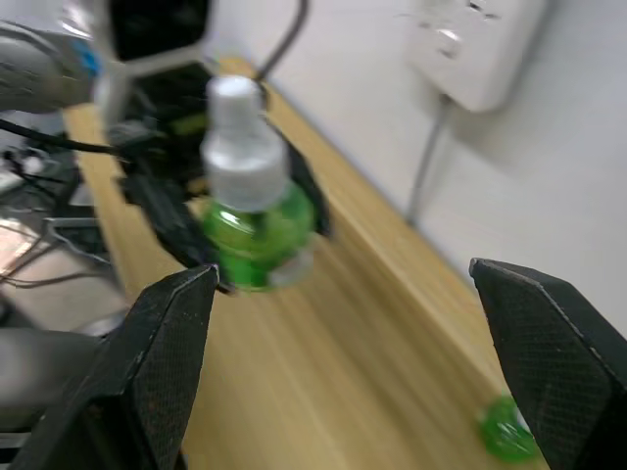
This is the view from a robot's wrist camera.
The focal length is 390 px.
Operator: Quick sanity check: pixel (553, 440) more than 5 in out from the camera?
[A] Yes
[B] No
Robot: [B] No
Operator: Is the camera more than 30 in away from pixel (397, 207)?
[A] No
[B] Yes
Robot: [A] No
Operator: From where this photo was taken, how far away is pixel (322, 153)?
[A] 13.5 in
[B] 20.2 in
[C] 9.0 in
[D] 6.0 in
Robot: [B] 20.2 in
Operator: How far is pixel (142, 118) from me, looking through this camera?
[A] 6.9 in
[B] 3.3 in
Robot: [A] 6.9 in
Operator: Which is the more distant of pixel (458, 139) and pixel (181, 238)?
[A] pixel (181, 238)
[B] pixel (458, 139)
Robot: [B] pixel (458, 139)
